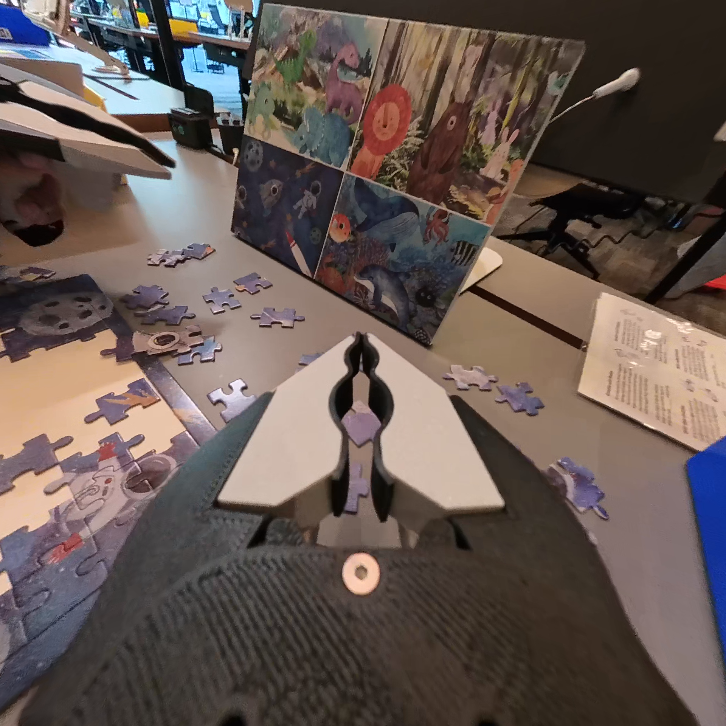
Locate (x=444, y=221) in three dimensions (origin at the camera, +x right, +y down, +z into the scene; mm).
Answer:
(69, -119, 255)

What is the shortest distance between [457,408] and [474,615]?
52 mm

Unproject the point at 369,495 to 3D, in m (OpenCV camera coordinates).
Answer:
(0.004, 0.083, 0.190)

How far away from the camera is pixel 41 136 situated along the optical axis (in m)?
0.200

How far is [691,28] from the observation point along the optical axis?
0.184m

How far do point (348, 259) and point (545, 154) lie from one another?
0.182 meters

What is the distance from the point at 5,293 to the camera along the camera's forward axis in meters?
0.275

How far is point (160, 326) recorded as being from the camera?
0.890ft

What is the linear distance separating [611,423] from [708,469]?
58 millimetres

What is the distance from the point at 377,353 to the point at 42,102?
1.023ft

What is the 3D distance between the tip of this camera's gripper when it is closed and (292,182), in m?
0.262

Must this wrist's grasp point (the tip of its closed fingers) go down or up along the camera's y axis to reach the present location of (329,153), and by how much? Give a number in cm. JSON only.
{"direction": "up", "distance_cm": 19.0}

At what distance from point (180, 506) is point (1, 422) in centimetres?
23.3

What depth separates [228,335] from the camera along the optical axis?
0.272 m

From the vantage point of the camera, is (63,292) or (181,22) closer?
(63,292)

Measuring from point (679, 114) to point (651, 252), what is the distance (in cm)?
308.8

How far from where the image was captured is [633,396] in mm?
273

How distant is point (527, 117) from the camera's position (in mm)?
211

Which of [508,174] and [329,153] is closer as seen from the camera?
[508,174]

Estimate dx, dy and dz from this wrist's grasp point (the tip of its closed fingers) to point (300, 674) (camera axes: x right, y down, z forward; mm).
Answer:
(-8, 55, -113)

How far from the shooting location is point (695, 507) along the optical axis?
20.6cm

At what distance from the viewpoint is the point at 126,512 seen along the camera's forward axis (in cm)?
16.8

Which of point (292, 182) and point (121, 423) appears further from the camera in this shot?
point (292, 182)

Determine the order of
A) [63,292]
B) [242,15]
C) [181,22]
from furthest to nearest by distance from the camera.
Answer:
[181,22] > [242,15] > [63,292]

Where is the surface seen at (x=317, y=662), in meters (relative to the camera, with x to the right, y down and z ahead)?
(-0.006, 0.040, 0.041)

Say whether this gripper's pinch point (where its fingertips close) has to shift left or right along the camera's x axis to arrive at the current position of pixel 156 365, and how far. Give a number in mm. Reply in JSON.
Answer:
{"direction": "left", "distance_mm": 162}

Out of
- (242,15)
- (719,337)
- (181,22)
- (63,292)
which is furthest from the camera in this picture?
(181,22)
